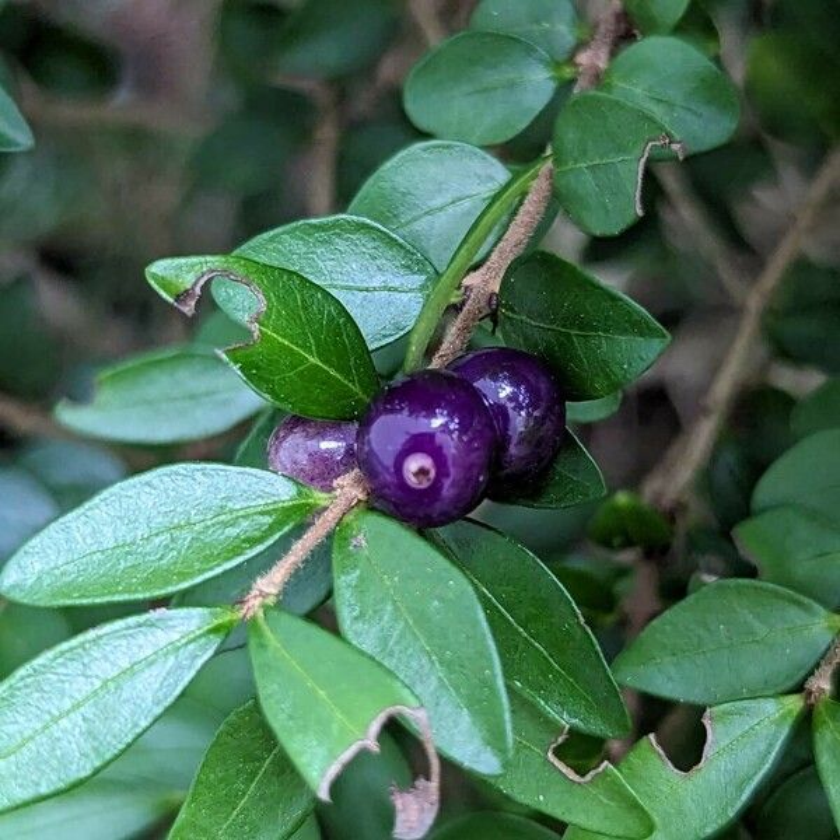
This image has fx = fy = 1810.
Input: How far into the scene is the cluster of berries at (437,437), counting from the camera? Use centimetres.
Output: 7.7 centimetres
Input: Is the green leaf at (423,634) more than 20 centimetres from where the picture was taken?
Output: nope
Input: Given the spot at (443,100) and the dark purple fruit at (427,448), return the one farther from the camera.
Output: the spot at (443,100)
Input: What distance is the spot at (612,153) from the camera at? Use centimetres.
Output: 8.7 centimetres
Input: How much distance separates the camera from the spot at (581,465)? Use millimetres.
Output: 88 millimetres
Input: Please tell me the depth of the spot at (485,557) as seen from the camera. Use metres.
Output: 0.088 metres
